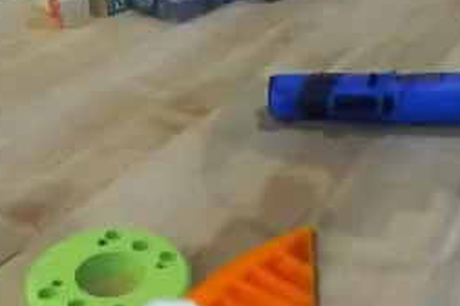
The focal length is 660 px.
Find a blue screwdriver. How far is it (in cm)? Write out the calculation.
Pixel: (439, 99)
Opposite edges: (392, 73), (392, 122)
Size in pixels = 122 - 73 = 49 px
Real size ≈ 4.1 cm
Depth = focal length × real size / size in pixels = 660 × 4.1 / 49 = 55.2 cm
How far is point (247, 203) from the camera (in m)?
0.470
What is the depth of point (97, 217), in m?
0.439
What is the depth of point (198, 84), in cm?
60.4
